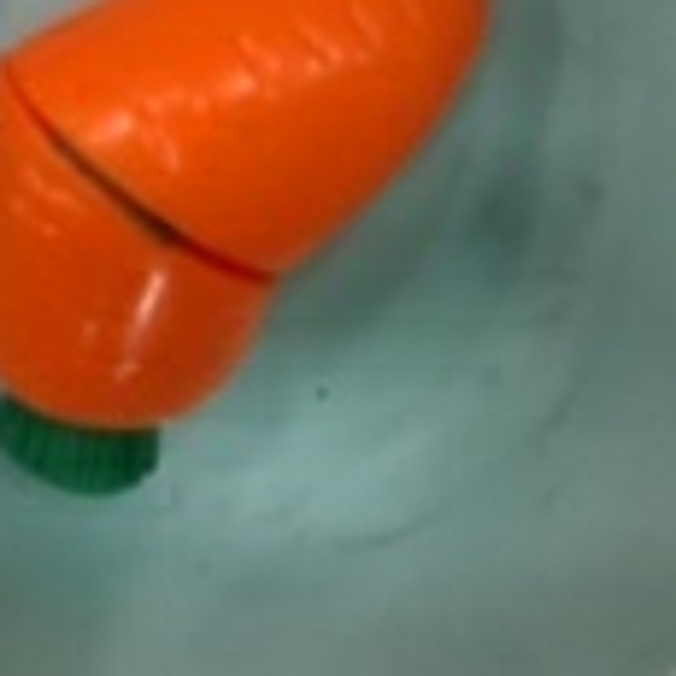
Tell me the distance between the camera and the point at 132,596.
122 mm
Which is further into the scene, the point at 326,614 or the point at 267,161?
the point at 326,614
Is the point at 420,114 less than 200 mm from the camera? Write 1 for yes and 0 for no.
1
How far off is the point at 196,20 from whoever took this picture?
85 mm
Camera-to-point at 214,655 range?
117 mm
